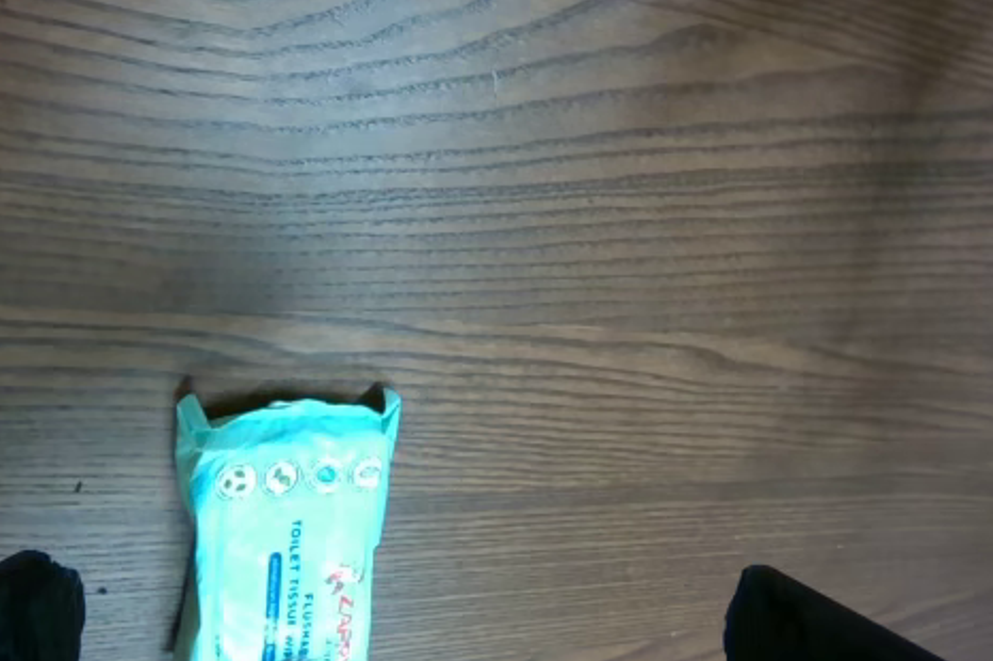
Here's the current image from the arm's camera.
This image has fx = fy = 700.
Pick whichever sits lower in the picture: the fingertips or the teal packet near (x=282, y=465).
The fingertips.
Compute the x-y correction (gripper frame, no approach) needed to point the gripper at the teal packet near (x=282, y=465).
Left 1.5 in, down 2.5 in.
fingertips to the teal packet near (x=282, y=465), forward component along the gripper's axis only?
Around 4.7 in.
